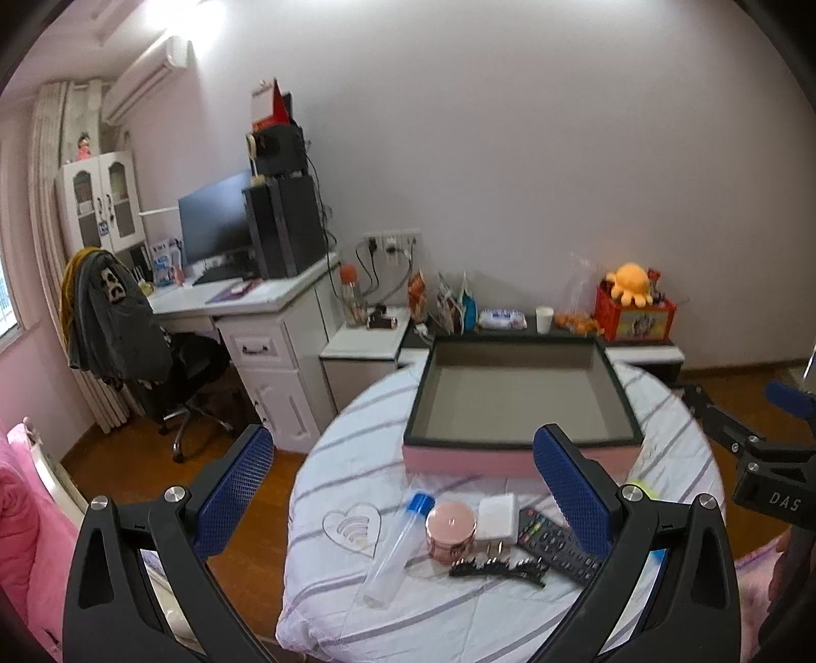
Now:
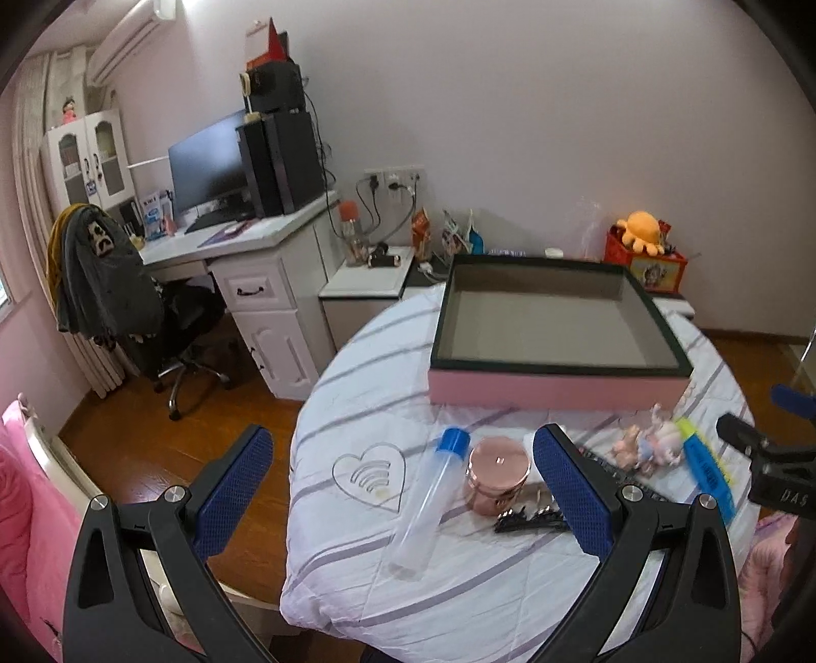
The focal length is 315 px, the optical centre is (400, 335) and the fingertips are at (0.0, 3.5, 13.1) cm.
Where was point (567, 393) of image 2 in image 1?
[522, 465]
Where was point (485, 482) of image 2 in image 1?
[439, 539]
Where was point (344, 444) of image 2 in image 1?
[333, 502]
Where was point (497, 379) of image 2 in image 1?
[459, 454]
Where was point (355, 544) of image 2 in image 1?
[338, 580]
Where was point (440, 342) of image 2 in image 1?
[414, 421]
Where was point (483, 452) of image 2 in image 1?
[439, 515]
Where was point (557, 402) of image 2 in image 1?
[515, 472]
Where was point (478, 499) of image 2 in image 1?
[436, 550]
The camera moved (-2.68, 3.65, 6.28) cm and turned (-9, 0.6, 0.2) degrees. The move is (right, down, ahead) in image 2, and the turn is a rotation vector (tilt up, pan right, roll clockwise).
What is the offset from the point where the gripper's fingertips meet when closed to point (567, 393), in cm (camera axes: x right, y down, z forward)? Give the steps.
Match in image 1: (522, 465)
Lens distortion: too large to triangulate
Depth by eye ~ 26.1 cm
Right of the camera ~ 15.6 cm
Down from the camera ~ 5.4 cm
From the fingertips = (right, down, depth) - fingertips = (15.6, 5.4, 26.1) - (0.0, 3.5, 13.1) = (15.6, 1.9, 13.0) cm
If I closed now, would that point be between the fingertips? no
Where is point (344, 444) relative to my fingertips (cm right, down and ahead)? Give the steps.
Match in image 1: (333, 502)
Lens distortion: too large to triangulate
Depth by eye ~ 27.5 cm
Right of the camera ~ -5.2 cm
Down from the camera ~ 10.1 cm
From the fingertips = (right, down, depth) - fingertips = (-5.2, 10.1, 27.5) - (0.0, 3.5, 13.1) = (-5.2, 6.6, 14.4) cm
If I closed now, would that point be between the fingertips? no
